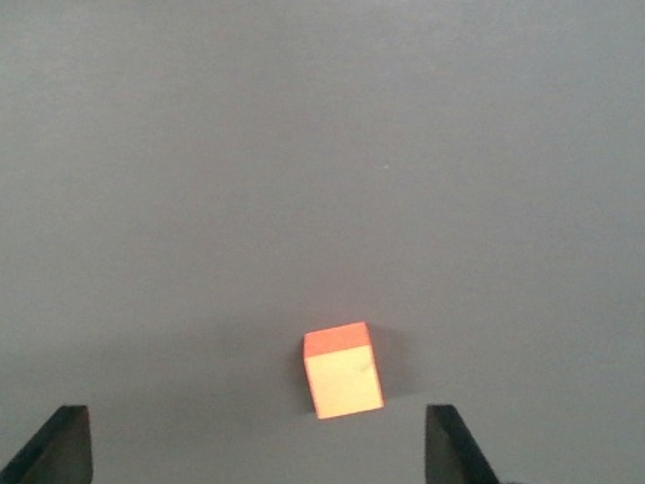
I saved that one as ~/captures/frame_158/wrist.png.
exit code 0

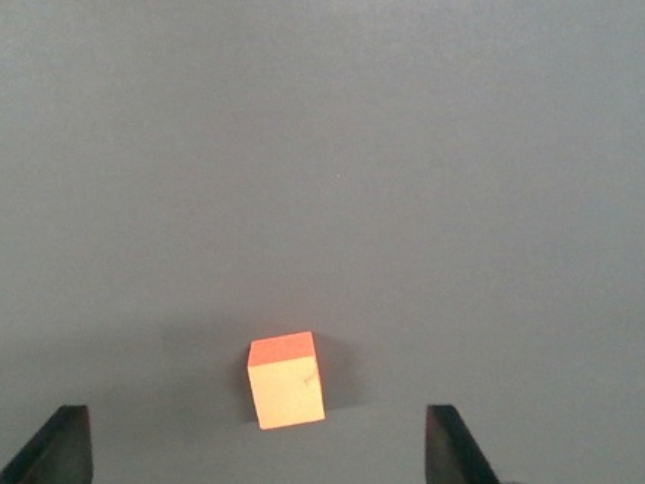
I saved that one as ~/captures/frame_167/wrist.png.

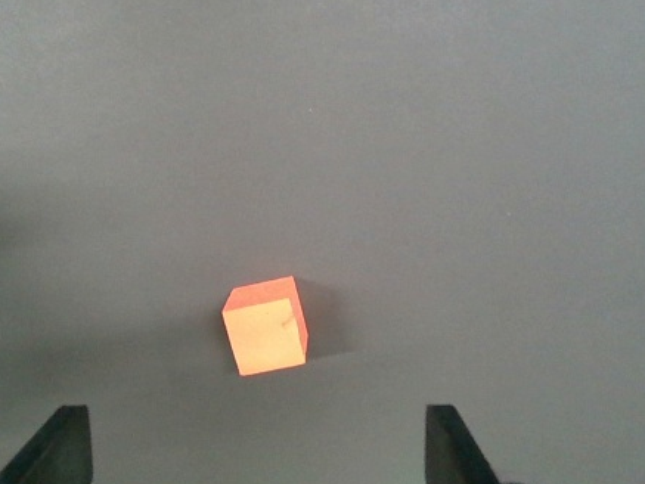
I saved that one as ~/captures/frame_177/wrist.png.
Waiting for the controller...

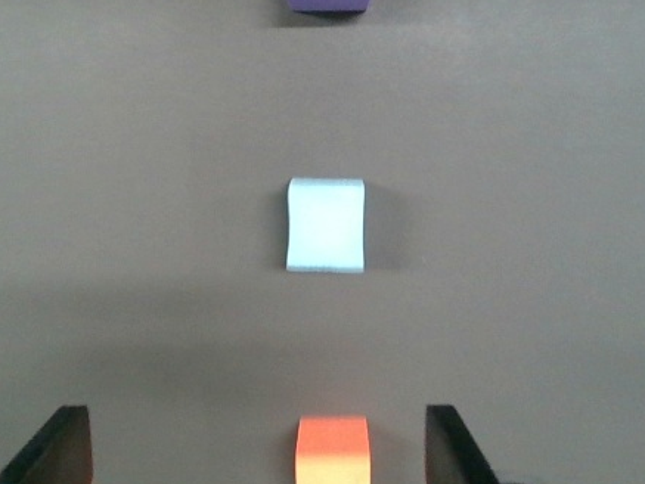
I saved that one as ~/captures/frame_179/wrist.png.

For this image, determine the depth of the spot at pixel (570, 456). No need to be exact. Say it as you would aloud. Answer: fifty-three centimetres
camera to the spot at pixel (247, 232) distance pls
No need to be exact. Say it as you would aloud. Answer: forty-nine centimetres
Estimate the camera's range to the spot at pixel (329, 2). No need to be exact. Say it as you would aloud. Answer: forty-three centimetres
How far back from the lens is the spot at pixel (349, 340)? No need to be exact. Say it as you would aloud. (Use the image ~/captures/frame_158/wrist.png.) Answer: fifty-five centimetres
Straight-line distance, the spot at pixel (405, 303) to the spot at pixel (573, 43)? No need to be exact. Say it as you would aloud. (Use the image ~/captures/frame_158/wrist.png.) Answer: twenty-nine centimetres
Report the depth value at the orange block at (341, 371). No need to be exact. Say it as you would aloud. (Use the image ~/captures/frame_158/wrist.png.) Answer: fifty-three centimetres
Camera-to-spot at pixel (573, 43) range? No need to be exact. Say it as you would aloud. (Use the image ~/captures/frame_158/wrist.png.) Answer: fifty-three centimetres
